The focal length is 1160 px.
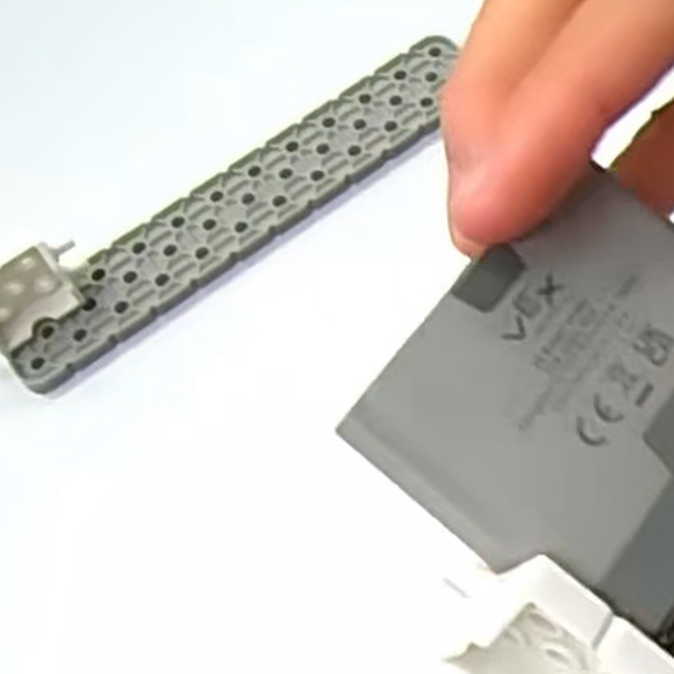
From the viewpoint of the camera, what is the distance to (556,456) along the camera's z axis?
0.159 m

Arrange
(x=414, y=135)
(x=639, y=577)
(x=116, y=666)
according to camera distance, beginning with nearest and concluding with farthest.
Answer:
(x=639, y=577), (x=116, y=666), (x=414, y=135)

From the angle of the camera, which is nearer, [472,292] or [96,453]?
[472,292]

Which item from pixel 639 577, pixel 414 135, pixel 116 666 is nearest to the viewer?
pixel 639 577

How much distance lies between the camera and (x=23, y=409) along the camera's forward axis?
311 millimetres

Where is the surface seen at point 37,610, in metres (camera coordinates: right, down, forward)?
(-0.072, 0.066, 0.294)

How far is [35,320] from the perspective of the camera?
0.312m

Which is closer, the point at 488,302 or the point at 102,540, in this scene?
the point at 488,302

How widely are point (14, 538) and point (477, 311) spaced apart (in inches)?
7.07

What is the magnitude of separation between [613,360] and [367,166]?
16.8 centimetres

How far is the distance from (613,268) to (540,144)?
0.025 metres

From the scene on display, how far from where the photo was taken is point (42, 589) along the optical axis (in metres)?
0.296

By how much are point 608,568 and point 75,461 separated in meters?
0.182

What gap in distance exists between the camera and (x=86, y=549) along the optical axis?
299 mm

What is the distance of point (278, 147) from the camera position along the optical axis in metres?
0.326

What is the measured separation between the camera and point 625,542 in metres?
0.157

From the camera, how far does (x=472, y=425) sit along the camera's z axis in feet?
0.519

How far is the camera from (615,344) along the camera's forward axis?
16.4cm

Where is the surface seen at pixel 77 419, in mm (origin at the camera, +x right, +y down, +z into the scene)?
(-67, 21, 308)

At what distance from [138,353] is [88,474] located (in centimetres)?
3.3

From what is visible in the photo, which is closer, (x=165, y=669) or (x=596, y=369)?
(x=596, y=369)

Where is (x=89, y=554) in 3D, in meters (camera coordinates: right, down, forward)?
(-0.061, 0.054, 0.299)
